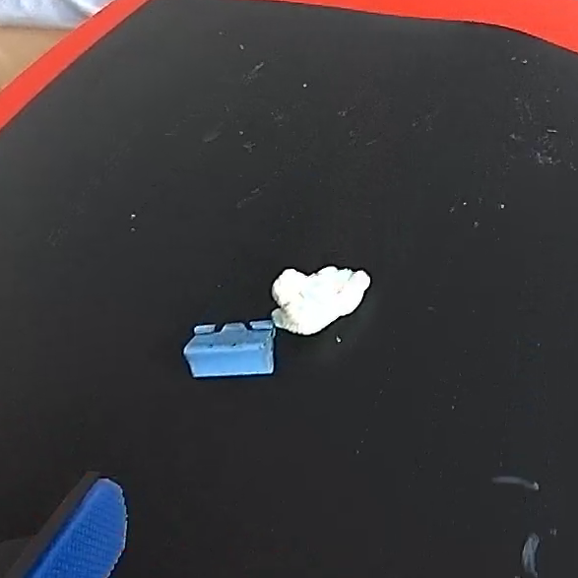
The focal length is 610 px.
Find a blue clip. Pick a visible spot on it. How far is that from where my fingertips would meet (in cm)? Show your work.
Where the fingertips would meet: at (374, 476), depth ≈ 12.9 cm
Blue clip: at (234, 348), depth ≈ 21.5 cm
Ahead = object depth - fingertip depth = 21.5 - 12.9 = 8.6 cm
Right of the fingertips ≈ -5.0 cm
Down from the fingertips ≈ -2.2 cm
Straight-line distance = √(ahead² + right² + down²) = √(8.6² + (-5.0)² + (-2.2)²) = 10.2 cm
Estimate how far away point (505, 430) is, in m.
0.203
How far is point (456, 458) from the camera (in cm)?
19.9
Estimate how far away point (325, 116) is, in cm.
30.7
